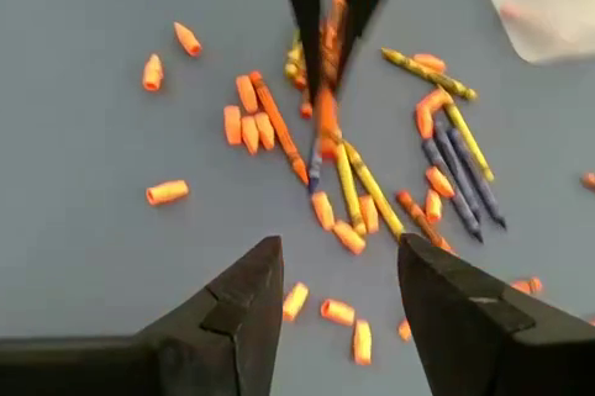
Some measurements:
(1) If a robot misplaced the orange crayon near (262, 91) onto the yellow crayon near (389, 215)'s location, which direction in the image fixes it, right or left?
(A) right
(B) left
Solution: B
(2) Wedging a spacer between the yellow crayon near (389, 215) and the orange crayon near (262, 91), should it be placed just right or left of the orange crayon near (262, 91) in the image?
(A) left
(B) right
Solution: B
